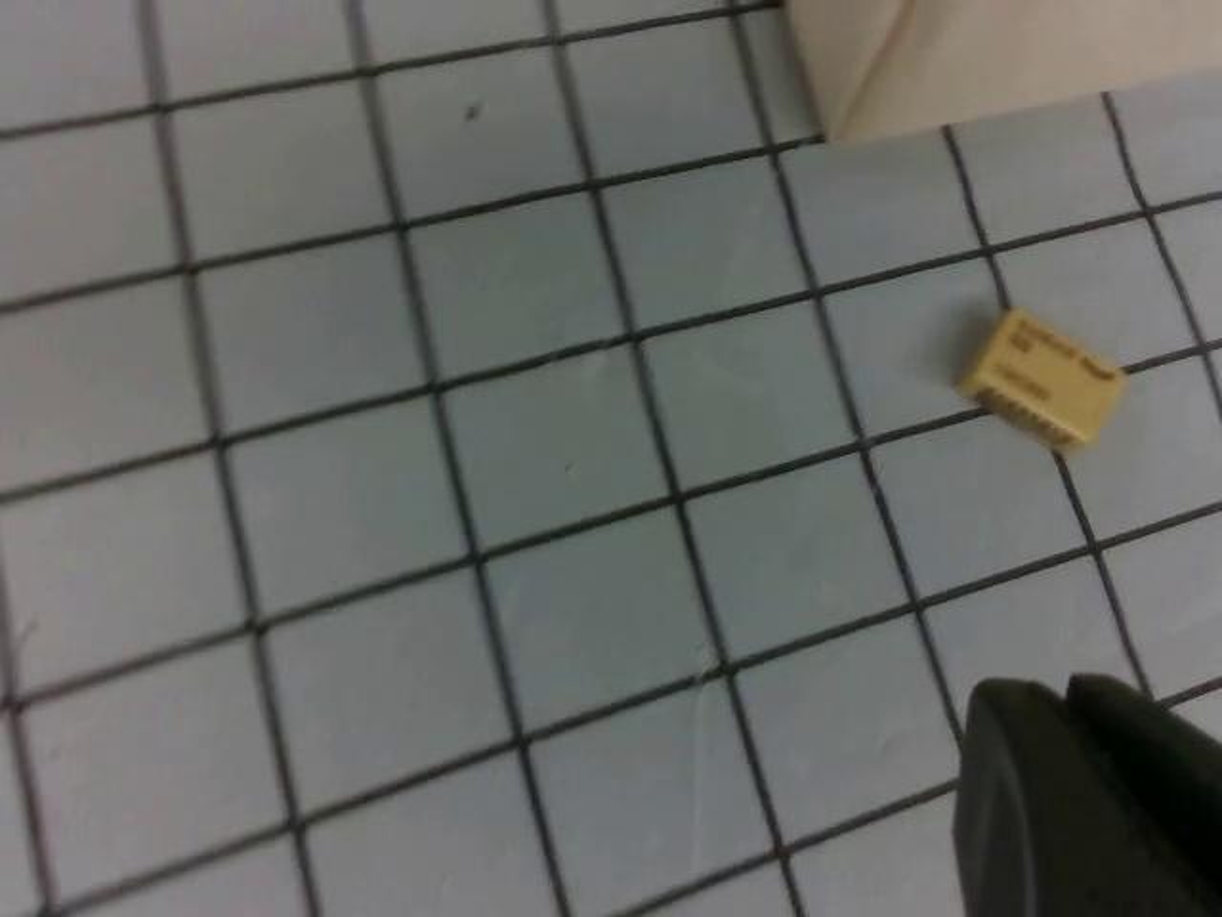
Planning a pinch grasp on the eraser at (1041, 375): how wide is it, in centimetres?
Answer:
3.8 centimetres
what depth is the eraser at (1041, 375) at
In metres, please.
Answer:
0.311 metres
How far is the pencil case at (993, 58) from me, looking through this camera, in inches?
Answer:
11.6 inches
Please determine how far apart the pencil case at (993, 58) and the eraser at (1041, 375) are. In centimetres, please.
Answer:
8.3 centimetres
